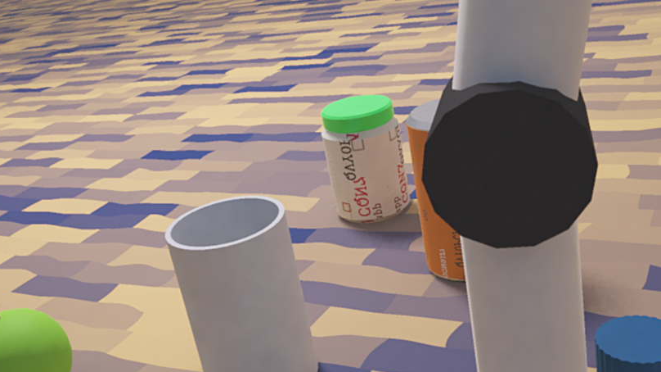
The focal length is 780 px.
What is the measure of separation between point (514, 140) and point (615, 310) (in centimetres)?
26.5

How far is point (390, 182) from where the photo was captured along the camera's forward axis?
66.7 centimetres

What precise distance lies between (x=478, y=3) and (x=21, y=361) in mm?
355

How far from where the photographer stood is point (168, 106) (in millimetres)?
1208

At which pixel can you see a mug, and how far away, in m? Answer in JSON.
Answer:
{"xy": [244, 296], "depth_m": 0.437}

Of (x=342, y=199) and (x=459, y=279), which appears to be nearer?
(x=459, y=279)

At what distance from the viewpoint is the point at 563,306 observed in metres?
0.315

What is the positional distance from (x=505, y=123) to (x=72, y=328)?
438mm

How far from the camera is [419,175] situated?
543 millimetres

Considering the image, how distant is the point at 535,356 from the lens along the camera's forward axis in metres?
0.321

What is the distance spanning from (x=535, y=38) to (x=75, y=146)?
0.926m

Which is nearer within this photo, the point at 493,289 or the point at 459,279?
the point at 493,289

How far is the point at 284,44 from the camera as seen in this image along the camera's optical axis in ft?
4.953

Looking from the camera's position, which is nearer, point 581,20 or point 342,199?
point 581,20

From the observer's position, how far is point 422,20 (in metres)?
1.492

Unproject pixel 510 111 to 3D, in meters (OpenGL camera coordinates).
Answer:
(0.063, 0.026, -0.272)

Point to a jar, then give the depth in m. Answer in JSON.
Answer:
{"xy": [365, 158], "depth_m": 0.653}

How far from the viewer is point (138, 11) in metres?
2.428

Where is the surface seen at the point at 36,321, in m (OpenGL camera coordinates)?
(-0.187, -0.086, -0.493)

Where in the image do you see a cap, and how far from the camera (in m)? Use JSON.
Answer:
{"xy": [640, 355], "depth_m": 0.413}
